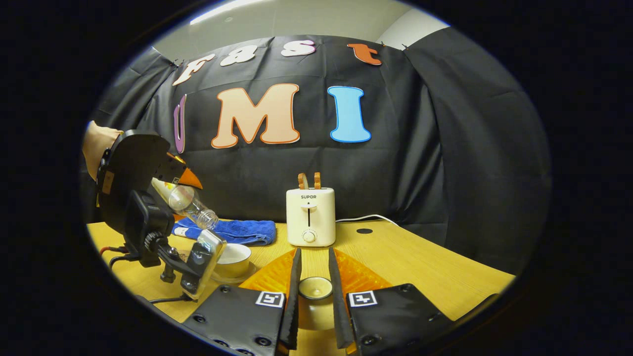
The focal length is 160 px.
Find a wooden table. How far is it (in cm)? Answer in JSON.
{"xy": [420, 261], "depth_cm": 24.6}
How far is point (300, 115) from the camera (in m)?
0.602
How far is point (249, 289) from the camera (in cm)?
6.9
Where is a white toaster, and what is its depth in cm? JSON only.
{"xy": [311, 217], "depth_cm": 38.7}
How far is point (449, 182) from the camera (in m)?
0.513
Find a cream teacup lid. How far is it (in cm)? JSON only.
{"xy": [315, 289], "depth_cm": 9.2}
